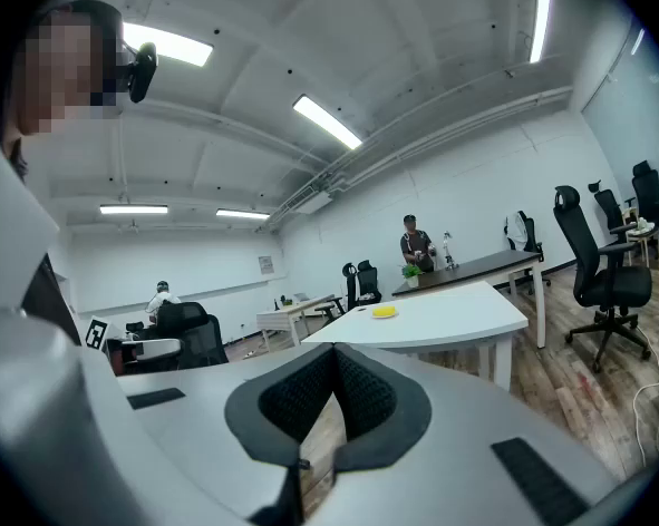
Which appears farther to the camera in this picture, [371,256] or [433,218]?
[371,256]

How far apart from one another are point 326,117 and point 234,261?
428.3 centimetres

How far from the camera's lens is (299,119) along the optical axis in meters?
2.285

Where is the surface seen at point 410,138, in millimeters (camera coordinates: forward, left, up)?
(2603, -1558, 2393)

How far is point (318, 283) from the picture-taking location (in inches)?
187.64

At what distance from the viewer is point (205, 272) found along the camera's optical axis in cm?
386.9

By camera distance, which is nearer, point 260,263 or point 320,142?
point 320,142

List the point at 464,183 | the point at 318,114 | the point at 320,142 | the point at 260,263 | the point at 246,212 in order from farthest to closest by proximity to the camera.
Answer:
the point at 260,263 → the point at 246,212 → the point at 320,142 → the point at 464,183 → the point at 318,114

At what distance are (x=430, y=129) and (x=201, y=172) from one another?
4.410 meters

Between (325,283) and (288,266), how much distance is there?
65.52 inches

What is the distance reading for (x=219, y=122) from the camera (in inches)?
70.46

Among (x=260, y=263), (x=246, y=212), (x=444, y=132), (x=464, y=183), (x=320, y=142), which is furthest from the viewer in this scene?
(x=260, y=263)

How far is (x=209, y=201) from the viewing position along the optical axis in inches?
124.26

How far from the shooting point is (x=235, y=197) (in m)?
3.704

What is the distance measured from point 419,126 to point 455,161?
953 millimetres

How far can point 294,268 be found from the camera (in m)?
5.361

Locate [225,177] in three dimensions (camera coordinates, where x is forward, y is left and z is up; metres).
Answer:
(2.971, 2.160, 1.760)

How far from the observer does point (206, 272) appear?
3.895 meters

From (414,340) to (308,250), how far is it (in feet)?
14.939

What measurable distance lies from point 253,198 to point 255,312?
3150 millimetres

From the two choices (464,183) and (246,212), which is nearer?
(464,183)

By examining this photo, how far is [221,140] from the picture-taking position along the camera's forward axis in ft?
6.454

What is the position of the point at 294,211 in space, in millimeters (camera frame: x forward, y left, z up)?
(4300, 916, 1369)
